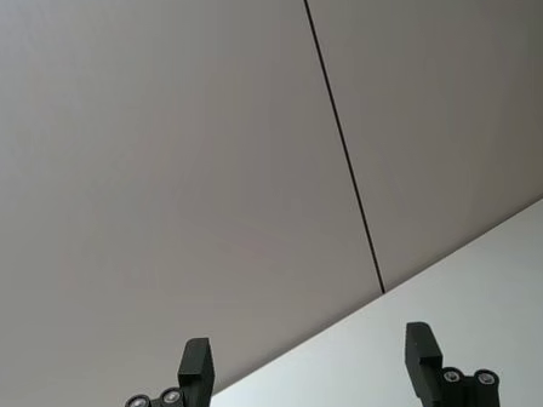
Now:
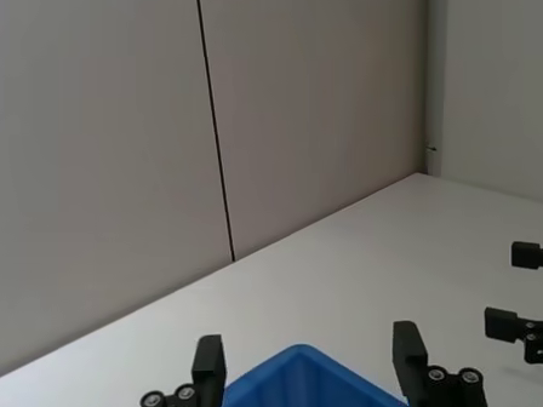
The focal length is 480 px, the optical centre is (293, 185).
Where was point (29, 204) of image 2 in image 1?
[183, 257]
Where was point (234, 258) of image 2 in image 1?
[383, 288]
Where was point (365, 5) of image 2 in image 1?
out of view
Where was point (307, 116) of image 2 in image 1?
[445, 131]
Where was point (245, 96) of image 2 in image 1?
[375, 122]
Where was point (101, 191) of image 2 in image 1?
[244, 238]
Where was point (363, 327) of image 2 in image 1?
[531, 369]
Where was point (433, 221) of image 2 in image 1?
out of view
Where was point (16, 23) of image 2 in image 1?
[154, 99]
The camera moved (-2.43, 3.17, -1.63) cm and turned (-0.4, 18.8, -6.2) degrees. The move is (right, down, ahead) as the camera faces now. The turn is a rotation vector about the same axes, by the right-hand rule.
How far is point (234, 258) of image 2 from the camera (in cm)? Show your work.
In image 1: (383, 288)
Lens distortion: small
With the camera's turn undone = (383, 288) rotated by (0.4, -18.8, 6.2) degrees = (213, 285)
Parallax in y = 285 - 258 = 27 px
Pixels from centre = 285 - 185 = 100 px
Depth = (focal length * move down - pixels from centre * move ahead) / parallax = (480 * 3.17 - 100 * (-1.63)) / 27 = (1521.6 - (-163)) / 27 = 1684.6 / 27 = 62.4 cm
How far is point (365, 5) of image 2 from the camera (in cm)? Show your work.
In image 1: out of view, so can't triangulate
Depth: about 70.0 cm
